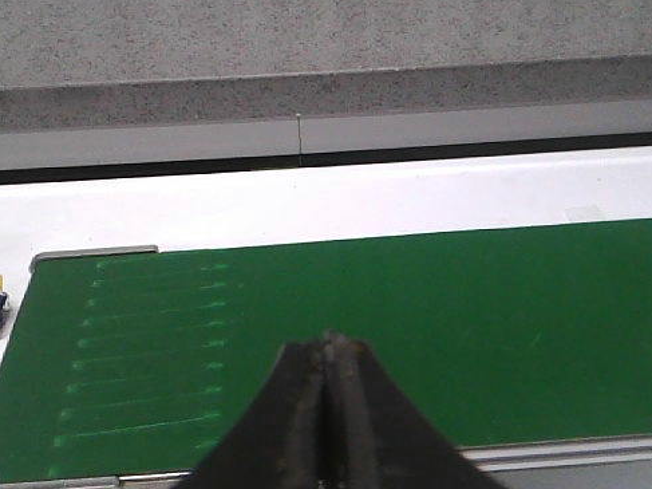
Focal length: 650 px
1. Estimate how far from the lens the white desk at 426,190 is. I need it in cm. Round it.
Around 56 cm.
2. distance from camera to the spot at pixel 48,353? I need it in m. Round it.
Around 0.36 m.
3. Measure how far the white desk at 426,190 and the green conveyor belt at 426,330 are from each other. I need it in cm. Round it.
Around 22 cm.
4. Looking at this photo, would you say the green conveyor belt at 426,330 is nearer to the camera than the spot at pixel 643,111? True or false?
True.
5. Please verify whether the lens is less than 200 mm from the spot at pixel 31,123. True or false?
False.
